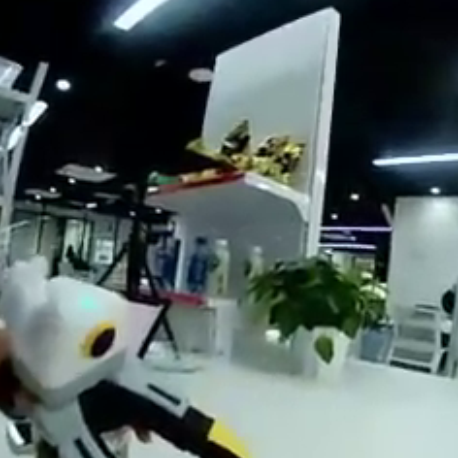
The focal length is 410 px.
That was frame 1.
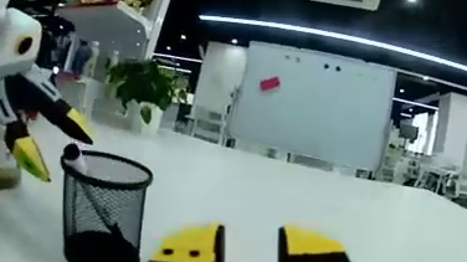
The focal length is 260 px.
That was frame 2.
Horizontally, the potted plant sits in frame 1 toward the right.
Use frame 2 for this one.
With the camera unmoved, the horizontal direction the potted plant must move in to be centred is right.
